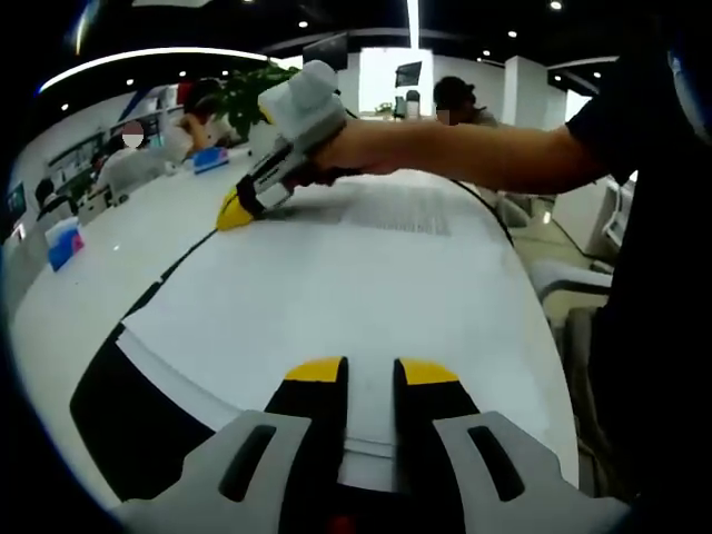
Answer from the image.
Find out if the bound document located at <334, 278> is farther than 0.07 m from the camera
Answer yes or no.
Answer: Yes.
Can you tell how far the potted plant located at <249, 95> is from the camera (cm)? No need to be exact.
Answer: Around 46 cm.
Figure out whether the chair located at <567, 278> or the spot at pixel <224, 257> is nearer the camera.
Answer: The spot at pixel <224, 257>.
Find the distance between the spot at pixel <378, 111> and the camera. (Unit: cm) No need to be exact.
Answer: Around 418 cm.
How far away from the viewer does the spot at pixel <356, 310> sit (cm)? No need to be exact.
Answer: Around 15 cm.
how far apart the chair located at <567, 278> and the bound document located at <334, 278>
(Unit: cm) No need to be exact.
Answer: Around 41 cm.
